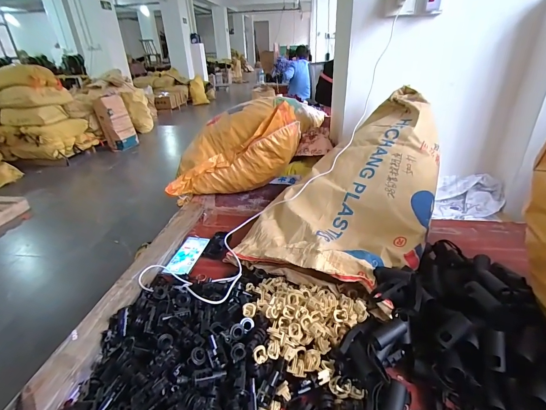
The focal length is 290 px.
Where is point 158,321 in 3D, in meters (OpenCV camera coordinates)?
(-0.213, 0.216, 0.544)

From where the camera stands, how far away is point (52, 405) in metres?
0.46

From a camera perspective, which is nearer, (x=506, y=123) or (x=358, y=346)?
(x=358, y=346)

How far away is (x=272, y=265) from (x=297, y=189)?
0.24 metres

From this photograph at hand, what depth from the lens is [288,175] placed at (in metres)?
1.30

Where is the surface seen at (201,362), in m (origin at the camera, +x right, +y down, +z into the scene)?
(-0.118, 0.259, 0.480)

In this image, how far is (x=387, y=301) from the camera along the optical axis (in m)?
0.56

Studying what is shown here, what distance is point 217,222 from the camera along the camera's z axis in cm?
101.0

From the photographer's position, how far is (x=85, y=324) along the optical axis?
58.6cm

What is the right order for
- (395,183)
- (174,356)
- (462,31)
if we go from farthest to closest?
1. (462,31)
2. (395,183)
3. (174,356)

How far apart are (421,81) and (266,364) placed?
3.529 feet

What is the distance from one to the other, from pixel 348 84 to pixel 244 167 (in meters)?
0.49

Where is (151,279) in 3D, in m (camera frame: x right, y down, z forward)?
(-0.301, 0.185, 0.725)

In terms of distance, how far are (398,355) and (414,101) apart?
27.78 inches

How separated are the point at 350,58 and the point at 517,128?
0.64 meters

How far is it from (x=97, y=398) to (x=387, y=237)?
0.64m

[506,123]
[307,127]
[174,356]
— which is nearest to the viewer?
[174,356]

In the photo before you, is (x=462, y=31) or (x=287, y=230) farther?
(x=462, y=31)

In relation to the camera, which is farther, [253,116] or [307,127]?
[307,127]

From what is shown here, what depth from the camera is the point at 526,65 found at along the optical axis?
96.8cm

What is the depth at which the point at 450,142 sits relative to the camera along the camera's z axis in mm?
1148

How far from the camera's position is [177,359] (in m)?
0.49

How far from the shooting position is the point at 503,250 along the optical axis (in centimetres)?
82.2
